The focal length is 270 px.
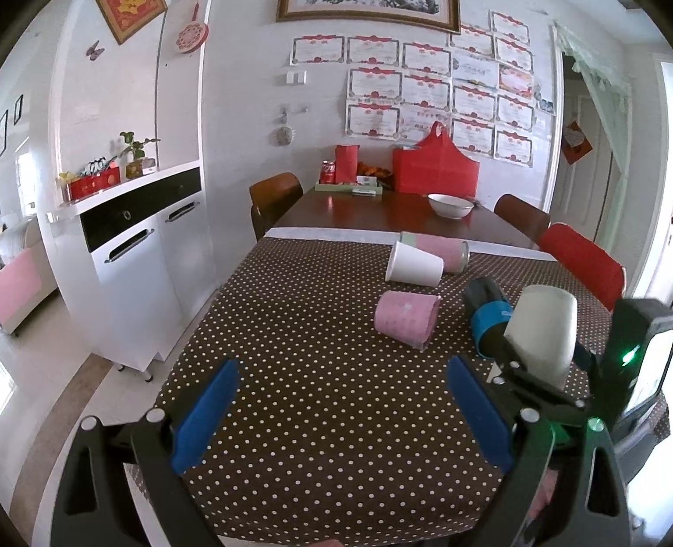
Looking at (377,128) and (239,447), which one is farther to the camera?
(377,128)

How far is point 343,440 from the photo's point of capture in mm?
216

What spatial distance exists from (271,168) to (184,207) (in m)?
0.54

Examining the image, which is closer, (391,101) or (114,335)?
(114,335)

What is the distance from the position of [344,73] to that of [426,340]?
1380 millimetres

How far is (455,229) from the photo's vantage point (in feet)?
2.53

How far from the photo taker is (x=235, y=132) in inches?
51.36

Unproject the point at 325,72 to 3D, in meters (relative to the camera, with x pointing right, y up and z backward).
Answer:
(-0.063, 1.058, -1.124)

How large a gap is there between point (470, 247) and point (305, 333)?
0.51 meters

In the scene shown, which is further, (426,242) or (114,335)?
(114,335)

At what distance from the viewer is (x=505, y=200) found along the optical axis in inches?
45.43

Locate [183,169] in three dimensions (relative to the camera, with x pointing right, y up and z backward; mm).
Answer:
(-831, 569, -1216)

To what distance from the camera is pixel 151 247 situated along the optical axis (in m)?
1.04

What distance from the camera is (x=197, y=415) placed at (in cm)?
7.1

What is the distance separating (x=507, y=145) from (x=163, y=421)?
1.73 meters

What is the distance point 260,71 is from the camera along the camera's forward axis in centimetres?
112.6

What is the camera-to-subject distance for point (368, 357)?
12.40 inches

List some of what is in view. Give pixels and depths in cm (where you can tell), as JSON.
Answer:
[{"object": "tablecloth", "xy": [317, 363], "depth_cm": 30.3}, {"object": "white bowl", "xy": [451, 205]}, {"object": "white cabinet", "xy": [133, 253], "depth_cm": 91.8}]
